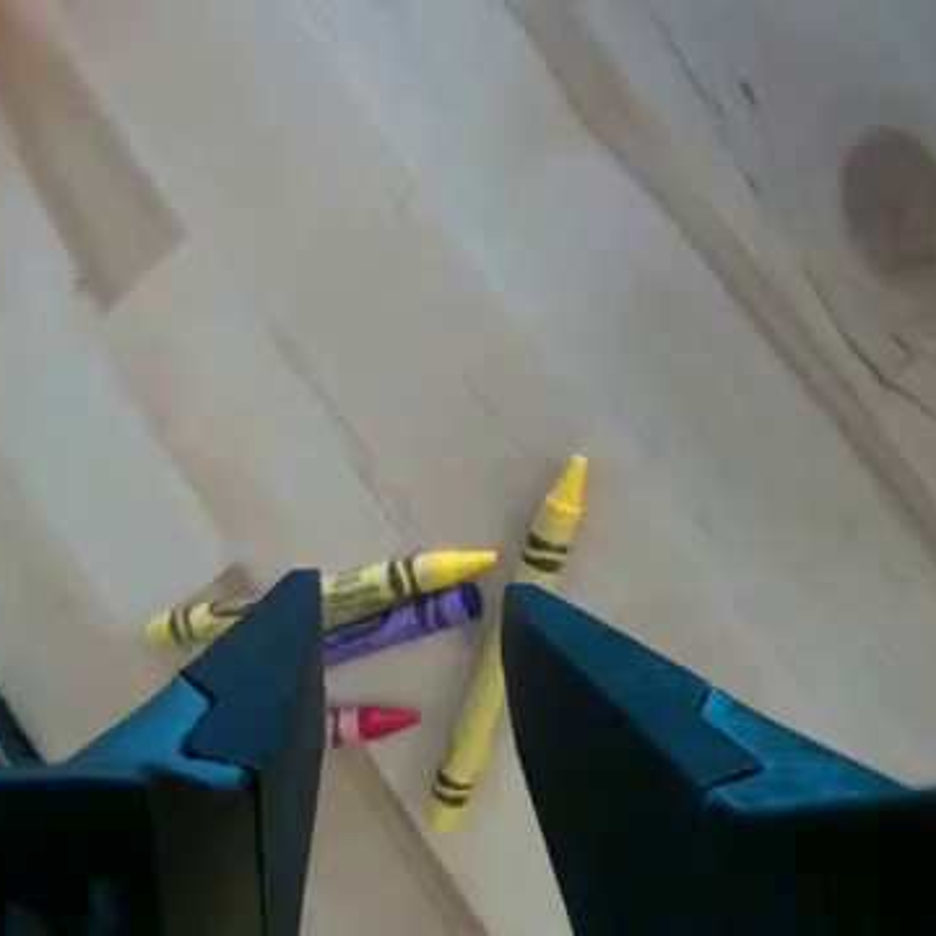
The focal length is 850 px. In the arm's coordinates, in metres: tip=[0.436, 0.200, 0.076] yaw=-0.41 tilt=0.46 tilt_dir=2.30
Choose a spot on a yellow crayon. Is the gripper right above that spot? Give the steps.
Yellow crayon: at (560, 510)
Spot straight below the gripper: (548, 501)
Gap right in the picture ≈ 0.002 m
Gap up in the picture ≈ -0.002 m
Picture right, in the arm's axes = (cos(yaw), sin(yaw)) = (cos(-0.41), sin(-0.41)) = (0.917, -0.399)
Picture up, in the arm's axes = (-sin(yaw), cos(yaw)) = (0.399, 0.917)
Move = gap right * picture right + gap up * picture up = 0.002 * (0.917, -0.399) + (-0.002) * (0.399, 0.917) = (0.001, -0.003) m
Target = tip + move = (0.436, 0.200) + (0.001, -0.003) = (0.437, 0.197) m
Length of the move = sqrt(0.001^2 + (-0.003)^2) = 0.003 m
Lined up (within 0.02 m)? 0.003 < 0.02, so yes
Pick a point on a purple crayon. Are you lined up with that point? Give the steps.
Purple crayon: at (445, 609)
Spot straight below the gripper: (548, 501)
Gap right in the picture ≈ -0.021 m
Gap up in the picture ≈ -0.025 m
Picture right, in the arm's axes = (cos(yaw), sin(yaw)) = (cos(-0.41), sin(-0.41)) = (0.917, -0.399)
Picture up, in the arm's axes = (-sin(yaw), cos(yaw)) = (0.399, 0.917)
Move = gap right * picture right + gap up * picture up = -0.021 * (0.917, -0.399) + (-0.025) * (0.399, 0.917) = (-0.029, -0.015) m
Target = tip + move = (0.436, 0.200) + (-0.029, -0.015) = (0.407, 0.185) m
Length of the move = sqrt((-0.029)^2 + (-0.015)^2) = 0.033 m
Lined up (within 0.02 m)? 0.033 >= 0.02, so no
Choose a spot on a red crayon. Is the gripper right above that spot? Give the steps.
Red crayon: at (357, 724)
Spot straight below the gripper: (548, 501)
Gap right in the picture ≈ -0.042 m
Gap up in the picture ≈ -0.059 m
Picture right, in the arm's axes = (cos(yaw), sin(yaw)) = (cos(-0.41), sin(-0.41)) = (0.917, -0.399)
Picture up, in the arm's axes = (-sin(yaw), cos(yaw)) = (0.399, 0.917)
Move = gap right * picture right + gap up * picture up = -0.042 * (0.917, -0.399) + (-0.059) * (0.399, 0.917) = (-0.062, -0.037) m
Target = tip + move = (0.436, 0.200) + (-0.062, -0.037) = (0.374, 0.163) m
Length of the move = sqrt((-0.062)^2 + (-0.037)^2) = 0.072 m
Lined up (within 0.02 m)? 0.072 >= 0.02, so no
